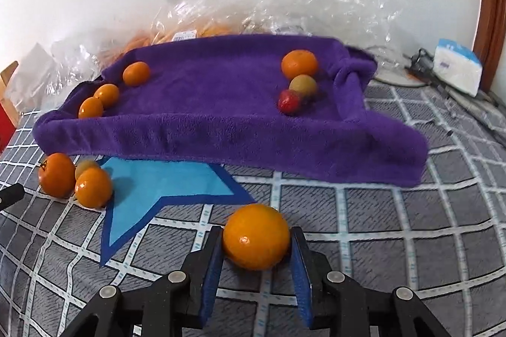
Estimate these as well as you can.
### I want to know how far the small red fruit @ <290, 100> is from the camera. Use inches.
7.3

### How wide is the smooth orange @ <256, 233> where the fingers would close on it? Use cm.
3.2

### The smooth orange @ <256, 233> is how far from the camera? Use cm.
10.2

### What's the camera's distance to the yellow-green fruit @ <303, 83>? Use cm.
19.8

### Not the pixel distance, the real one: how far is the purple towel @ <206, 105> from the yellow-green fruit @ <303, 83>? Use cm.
9.5

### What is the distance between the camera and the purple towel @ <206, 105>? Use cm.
22.0

